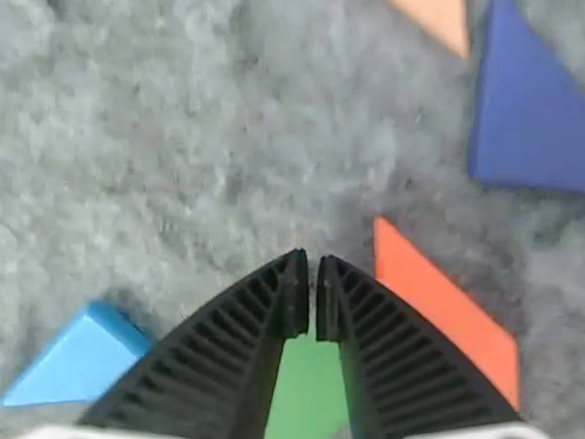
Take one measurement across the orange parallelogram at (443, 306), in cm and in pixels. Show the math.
True size ≈ 5.1 cm
Edges: (375, 242), (519, 377)
Apparent size = √((519 − 375)² + (377 − 242)²) = 197 px
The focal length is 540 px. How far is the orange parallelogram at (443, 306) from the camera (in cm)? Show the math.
Depth = focal length × true size ÷ apparent size = 540 × 5.1 ÷ 197 = 14.0 cm
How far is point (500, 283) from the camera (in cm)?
14.6
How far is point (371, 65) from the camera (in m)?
0.142
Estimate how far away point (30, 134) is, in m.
0.141
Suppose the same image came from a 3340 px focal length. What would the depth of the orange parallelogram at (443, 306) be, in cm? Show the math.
Depth = focal length × true size ÷ apparent size = 3340 × 5.1 ÷ 197 = 86.5 cm
